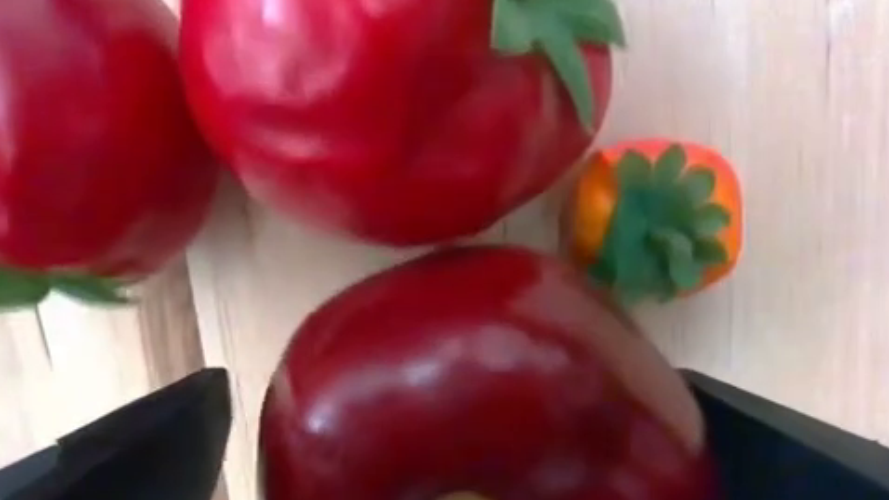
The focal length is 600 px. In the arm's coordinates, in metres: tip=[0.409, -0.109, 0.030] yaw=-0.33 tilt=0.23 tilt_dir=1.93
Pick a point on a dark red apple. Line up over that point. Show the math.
Dark red apple: pixel (480, 439)
Spot straight below the gripper: (453, 400)
Error right in the picture ≈ 0.006 m
Error up in the picture ≈ 0.008 m, ignoring height (the point only appears below the landing spot because of the viewpoint)
Picture right, in the arm's axes = (cos(yaw), sin(yaw)) = (cos(-0.33), sin(-0.33)) = (0.946, -0.324)
Picture up, in the arm's axes = (-sin(yaw), cos(yaw)) = (0.324, 0.946)
Move = error right * picture right + error up * picture up = 0.006 * (0.946, -0.324) + 0.008 * (0.324, 0.946) = (0.008, 0.006) m
Goal = tip + move = (0.409, -0.109) + (0.008, 0.006) = (0.417, -0.103) m
Length of the move = sqrt(0.008^2 + 0.006^2) = 0.010 m
Lined up before the move (within 0.02 m)? 0.010 < 0.02, so yes
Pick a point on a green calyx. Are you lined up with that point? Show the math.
Green calyx: pixel (659, 216)
Spot straight below the gripper: (453, 400)
Error right in the picture ≈ 0.037 m
Error up in the picture ≈ 0.033 m
Picture right, in the arm's axes = (cos(yaw), sin(yaw)) = (cos(-0.33), sin(-0.33)) = (0.946, -0.324)
Picture up, in the arm's axes = (-sin(yaw), cos(yaw)) = (0.324, 0.946)
Move = error right * picture right + error up * picture up = 0.037 * (0.946, -0.324) + 0.033 * (0.324, 0.946) = (0.046, 0.019) m
Goal = tip + move = (0.409, -0.109) + (0.046, 0.019) = (0.455, -0.090) m
Length of the move = sqrt(0.046^2 + 0.019^2) = 0.050 m
Lined up (within 0.02 m)? 0.050 >= 0.02, so no
